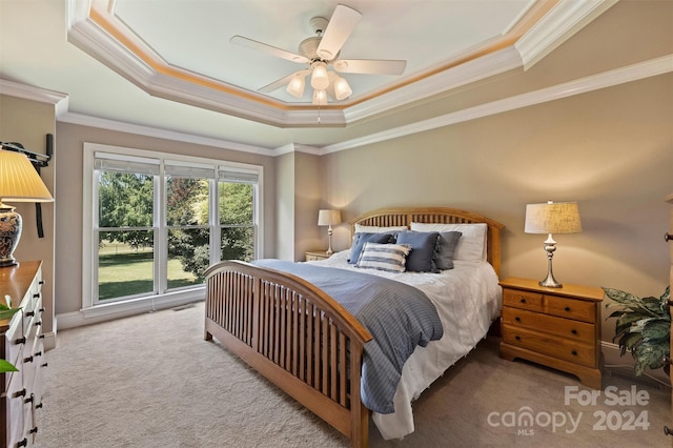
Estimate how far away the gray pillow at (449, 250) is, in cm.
296.8
